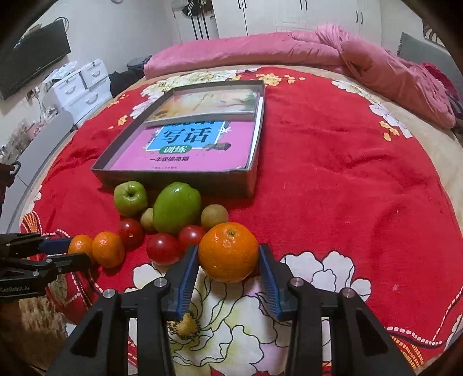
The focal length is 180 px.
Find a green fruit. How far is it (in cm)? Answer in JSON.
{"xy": [177, 205], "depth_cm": 15.1}
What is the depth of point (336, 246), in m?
0.123
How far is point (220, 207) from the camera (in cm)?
15.7
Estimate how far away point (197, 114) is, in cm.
26.5
